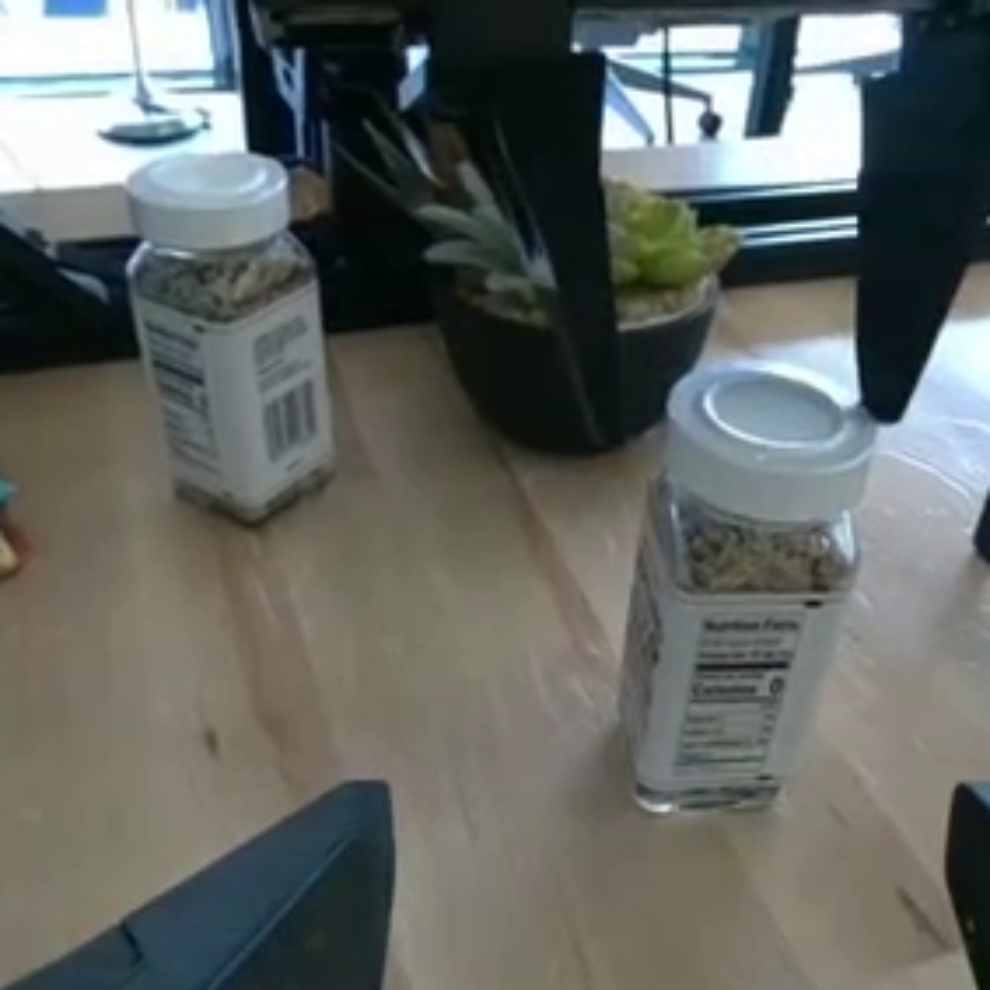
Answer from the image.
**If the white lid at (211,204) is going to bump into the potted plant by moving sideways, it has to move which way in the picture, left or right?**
Right.

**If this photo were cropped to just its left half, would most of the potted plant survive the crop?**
No.

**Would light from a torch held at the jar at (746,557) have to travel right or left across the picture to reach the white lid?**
Left.

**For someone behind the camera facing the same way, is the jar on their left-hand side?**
No.

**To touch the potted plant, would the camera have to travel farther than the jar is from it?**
Yes.

